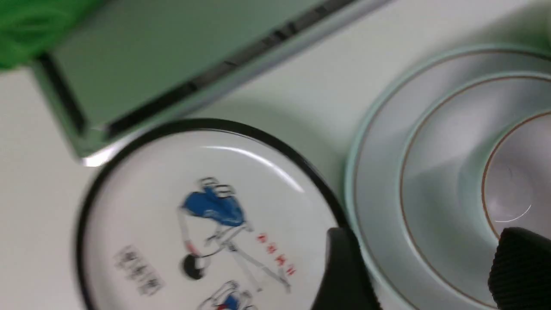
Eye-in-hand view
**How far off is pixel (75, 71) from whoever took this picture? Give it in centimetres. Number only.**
26.4

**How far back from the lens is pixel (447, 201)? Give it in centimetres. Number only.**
23.8

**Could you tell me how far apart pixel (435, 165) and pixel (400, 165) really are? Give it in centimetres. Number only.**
2.1

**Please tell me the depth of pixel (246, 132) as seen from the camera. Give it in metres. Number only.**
0.234

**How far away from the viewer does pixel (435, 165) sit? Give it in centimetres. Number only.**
23.8

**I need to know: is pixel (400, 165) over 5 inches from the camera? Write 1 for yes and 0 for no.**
1

